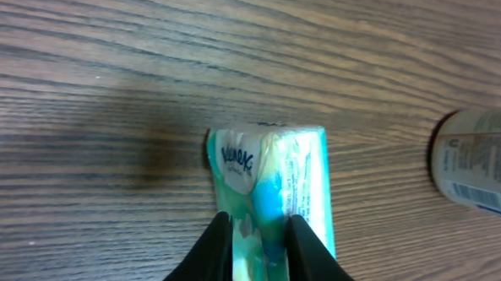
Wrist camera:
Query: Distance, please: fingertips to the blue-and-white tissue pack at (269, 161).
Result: 1.0 inches
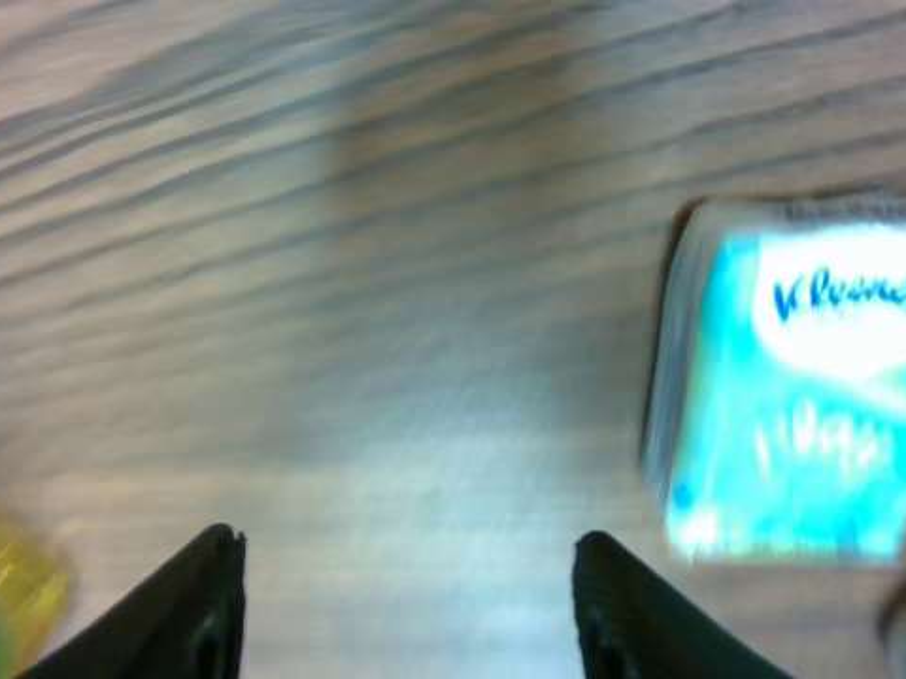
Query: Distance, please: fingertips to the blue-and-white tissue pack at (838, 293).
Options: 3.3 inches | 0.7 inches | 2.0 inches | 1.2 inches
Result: 3.3 inches
